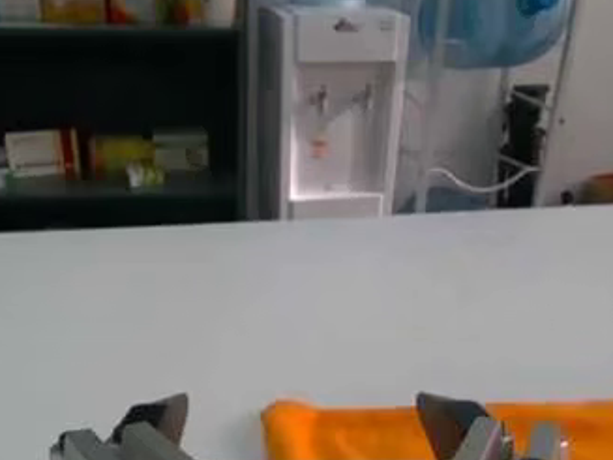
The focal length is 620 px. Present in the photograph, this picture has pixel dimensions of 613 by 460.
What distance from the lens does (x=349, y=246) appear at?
19.22 inches

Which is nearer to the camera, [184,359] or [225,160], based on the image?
[184,359]

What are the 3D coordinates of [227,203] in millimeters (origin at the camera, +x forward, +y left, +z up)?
(1588, 205, 66)

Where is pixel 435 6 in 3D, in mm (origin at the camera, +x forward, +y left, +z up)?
(1523, -310, 535)

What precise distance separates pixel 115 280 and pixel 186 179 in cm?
121.6

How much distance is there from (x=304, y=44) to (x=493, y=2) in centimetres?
44.7

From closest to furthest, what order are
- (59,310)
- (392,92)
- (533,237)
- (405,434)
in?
(405,434) → (59,310) → (533,237) → (392,92)

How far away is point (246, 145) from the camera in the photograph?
1646 millimetres

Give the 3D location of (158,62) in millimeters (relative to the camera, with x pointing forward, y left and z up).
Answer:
(1661, 400, 446)

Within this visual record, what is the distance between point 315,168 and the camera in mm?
1527

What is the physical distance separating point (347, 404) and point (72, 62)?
1541mm

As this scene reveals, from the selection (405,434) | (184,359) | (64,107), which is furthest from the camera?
(64,107)

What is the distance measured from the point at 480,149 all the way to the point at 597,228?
149.6 centimetres

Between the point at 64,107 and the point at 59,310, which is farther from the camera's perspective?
the point at 64,107

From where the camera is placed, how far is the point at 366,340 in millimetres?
371

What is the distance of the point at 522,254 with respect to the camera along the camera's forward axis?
48.9cm

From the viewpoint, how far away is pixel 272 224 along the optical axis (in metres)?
0.521

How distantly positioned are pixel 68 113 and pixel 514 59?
3.798ft

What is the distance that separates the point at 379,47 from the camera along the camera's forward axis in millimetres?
1407

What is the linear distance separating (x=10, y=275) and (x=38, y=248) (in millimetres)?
43

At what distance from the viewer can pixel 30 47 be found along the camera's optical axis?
5.189 ft

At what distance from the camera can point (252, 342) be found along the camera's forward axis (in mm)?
364

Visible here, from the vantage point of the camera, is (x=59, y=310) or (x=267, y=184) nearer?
(x=59, y=310)
